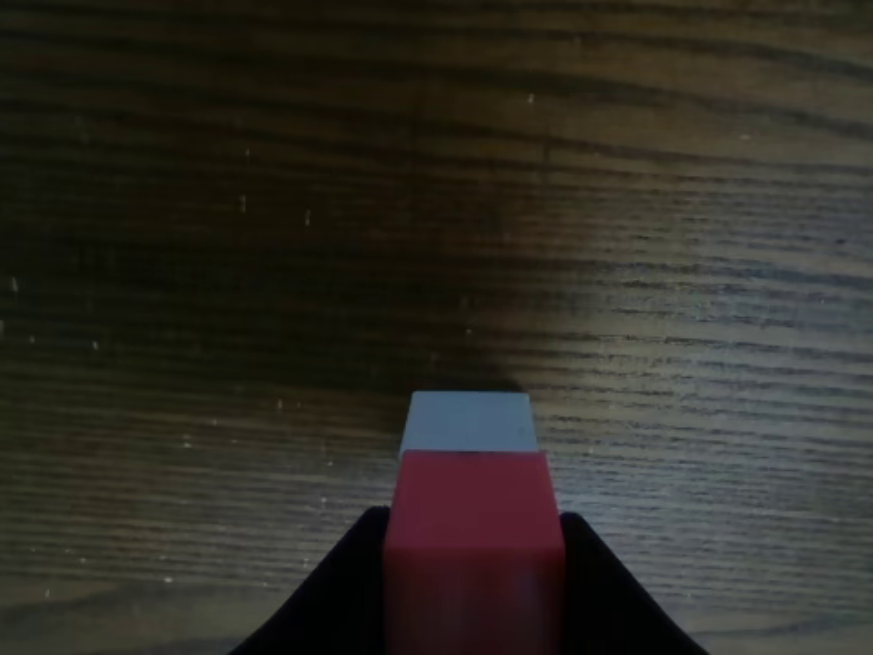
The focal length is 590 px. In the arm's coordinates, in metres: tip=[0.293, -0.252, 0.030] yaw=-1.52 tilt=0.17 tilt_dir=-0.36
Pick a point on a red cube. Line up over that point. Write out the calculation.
Red cube: pixel (473, 495)
Where the gripper would land: (466, 547)
Offset right in the picture ~ 0.001 m
Offset up in the picture ~ 0.010 m
Picture right, in the arm's axes = (cos(yaw), sin(yaw)) = (cos(-1.52), sin(-1.52)) = (0.051, -0.999)
Picture up, in the arm's axes = (-sin(yaw), cos(yaw)) = (0.999, 0.051)
Move = offset right * picture right + offset up * picture up = 0.001 * (0.051, -0.999) + 0.010 * (0.999, 0.051) = (0.010, 0.000) m
New position = tip + move = (0.293, -0.252) + (0.010, 0.000) = (0.303, -0.252) m
Distance to move = sqrt(0.010**2 + 0.000**2) = 0.010 m
Lined up before the move (within 0.02 m)? 0.010 < 0.02, so yes
